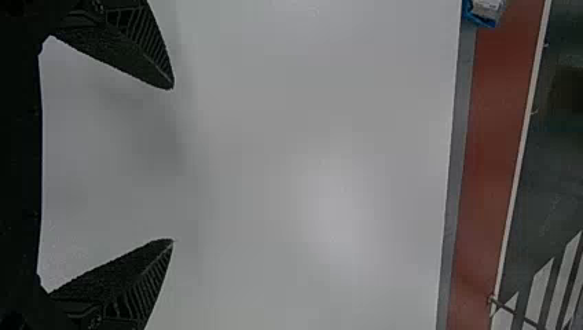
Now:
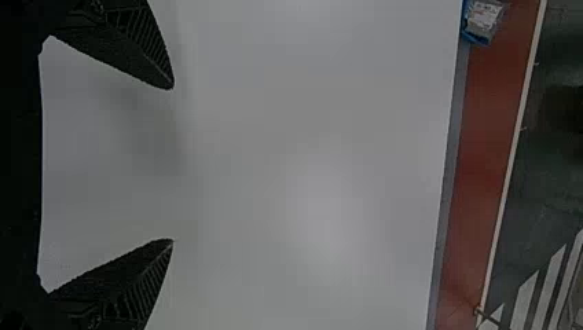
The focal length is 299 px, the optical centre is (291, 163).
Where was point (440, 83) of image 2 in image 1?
[444, 51]
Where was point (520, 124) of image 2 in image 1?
[530, 109]
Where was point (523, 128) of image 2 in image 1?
[534, 112]
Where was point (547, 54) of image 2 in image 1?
[558, 34]
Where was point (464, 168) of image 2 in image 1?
[473, 155]
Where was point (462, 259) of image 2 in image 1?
[474, 247]
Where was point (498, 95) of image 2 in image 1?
[507, 79]
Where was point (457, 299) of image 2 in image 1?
[470, 288]
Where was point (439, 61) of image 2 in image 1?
[442, 28]
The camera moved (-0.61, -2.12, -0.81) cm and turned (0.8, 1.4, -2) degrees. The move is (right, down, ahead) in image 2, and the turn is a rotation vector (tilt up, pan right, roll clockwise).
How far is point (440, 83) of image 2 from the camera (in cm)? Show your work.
Same point in image 1: (444, 51)
Lens distortion: small
Corrected for the turn = (444, 51) rotated by (-0.8, -1.4, 2) degrees = (438, 62)
Parallax in y = 62 - 83 = -21 px
Pixels from centre = 62 - 163 = -101 px
Depth = (focal length × move down - pixels from centre × move ahead) / parallax = (299 × (-2.12) - (-101) × (-0.81)) / (-21) = (-633.88 - 81.81) / (-21) = -715.69 / (-21) = 34.1 cm
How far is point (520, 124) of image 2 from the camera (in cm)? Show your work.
Same point in image 1: (530, 109)
Lens distortion: small
Corrected for the turn = (530, 109) rotated by (-0.8, -1.4, 2) degrees = (519, 122)
Parallax in y = 122 - 124 = -2 px, too small to triangulate
Depth by eye ≈ 244.7 cm
